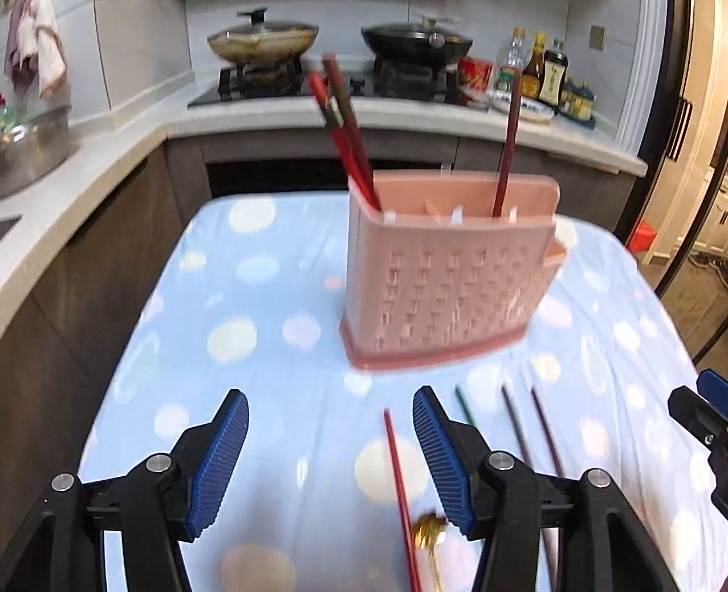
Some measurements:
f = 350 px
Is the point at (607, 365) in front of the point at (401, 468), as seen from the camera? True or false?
false
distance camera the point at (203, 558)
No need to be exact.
0.16 meters
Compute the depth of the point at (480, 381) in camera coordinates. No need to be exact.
0.29 meters
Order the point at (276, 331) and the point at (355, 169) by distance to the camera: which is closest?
the point at (355, 169)
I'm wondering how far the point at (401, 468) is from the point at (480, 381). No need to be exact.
0.11 meters
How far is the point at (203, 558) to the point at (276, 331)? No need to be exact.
0.20 meters
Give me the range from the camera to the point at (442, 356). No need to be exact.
0.30 meters
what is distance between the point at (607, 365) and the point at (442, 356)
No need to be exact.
0.20 meters
